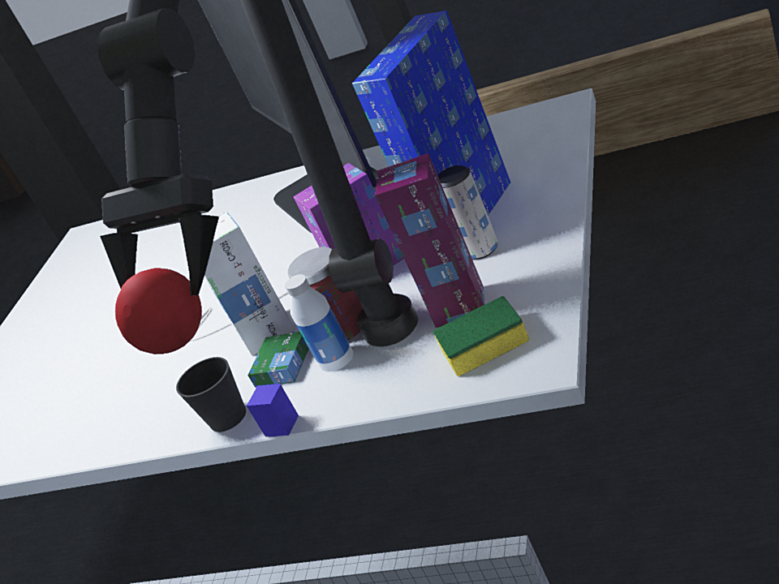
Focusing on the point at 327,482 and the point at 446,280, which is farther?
the point at 327,482

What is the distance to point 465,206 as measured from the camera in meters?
1.488

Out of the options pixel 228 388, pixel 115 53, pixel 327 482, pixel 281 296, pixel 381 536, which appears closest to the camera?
pixel 115 53

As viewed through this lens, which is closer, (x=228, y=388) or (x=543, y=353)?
(x=543, y=353)

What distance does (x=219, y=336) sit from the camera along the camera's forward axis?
5.404 ft

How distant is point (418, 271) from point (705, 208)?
131.2cm

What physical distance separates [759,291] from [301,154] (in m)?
1.218

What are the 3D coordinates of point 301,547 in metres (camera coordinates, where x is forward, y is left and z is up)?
(2.093, 0.174, -0.505)

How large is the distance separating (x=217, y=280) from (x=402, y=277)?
0.903 ft

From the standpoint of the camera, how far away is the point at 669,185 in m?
2.621

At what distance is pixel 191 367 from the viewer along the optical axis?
1.451 meters

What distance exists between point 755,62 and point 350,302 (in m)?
1.609

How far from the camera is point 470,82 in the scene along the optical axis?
1581mm

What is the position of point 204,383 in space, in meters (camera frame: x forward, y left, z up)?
(1.463, 0.255, -0.126)

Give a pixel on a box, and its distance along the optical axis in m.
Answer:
(244, 287), 1.516 m

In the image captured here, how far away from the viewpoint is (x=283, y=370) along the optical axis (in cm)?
145.9

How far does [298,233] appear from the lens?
1.823m

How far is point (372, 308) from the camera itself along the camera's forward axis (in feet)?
4.710
